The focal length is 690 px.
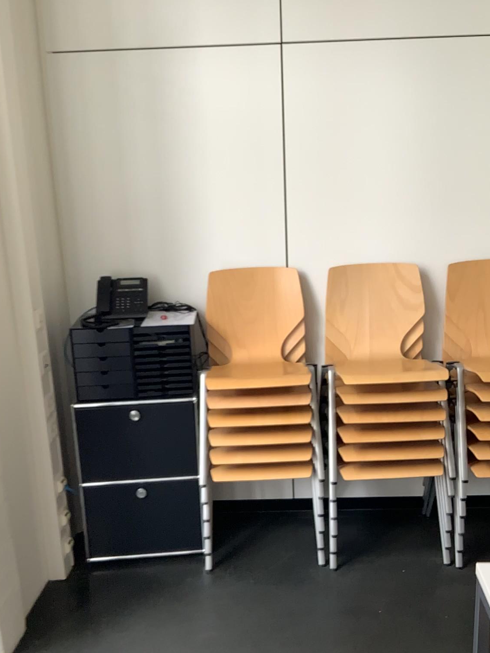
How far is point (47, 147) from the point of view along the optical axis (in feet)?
10.0

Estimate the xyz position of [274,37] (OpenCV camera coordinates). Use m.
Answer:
(0.12, -1.20, 2.92)

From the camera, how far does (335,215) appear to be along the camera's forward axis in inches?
121

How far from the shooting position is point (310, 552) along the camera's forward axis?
3.00 m

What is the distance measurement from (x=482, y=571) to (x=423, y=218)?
187cm

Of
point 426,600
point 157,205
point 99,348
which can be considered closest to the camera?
point 426,600

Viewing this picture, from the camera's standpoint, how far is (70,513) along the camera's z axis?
322 centimetres

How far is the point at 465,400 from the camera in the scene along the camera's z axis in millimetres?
2688

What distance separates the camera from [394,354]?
3.04 m

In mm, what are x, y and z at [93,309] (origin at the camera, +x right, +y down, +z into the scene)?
(-670, -75, 3091)

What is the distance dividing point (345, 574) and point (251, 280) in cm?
131

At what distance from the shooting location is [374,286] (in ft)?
9.92

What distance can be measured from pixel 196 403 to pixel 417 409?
0.90 meters

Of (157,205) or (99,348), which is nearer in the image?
(99,348)

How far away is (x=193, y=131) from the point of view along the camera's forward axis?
302 centimetres

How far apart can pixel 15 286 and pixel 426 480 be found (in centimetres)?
181

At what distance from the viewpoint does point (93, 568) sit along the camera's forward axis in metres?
2.94

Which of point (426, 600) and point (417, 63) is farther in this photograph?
point (417, 63)

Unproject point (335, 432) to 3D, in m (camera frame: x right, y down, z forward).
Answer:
(0.36, 0.41, 2.68)

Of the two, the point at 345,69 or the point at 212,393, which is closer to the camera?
the point at 212,393

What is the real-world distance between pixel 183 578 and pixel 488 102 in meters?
2.37

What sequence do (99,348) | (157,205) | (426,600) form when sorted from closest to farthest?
1. (426,600)
2. (99,348)
3. (157,205)

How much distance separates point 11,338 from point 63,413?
0.54 metres
